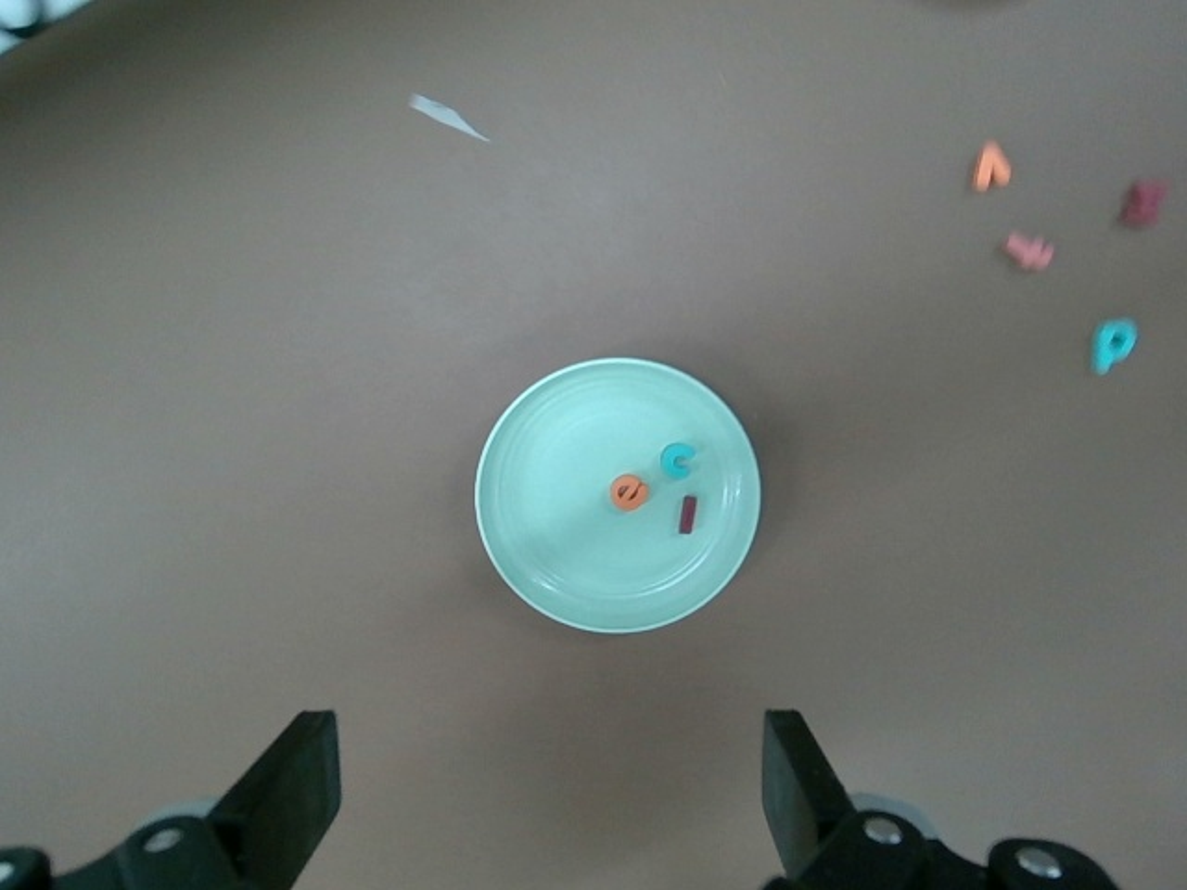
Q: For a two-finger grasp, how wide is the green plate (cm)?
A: Approximately 19.7 cm.
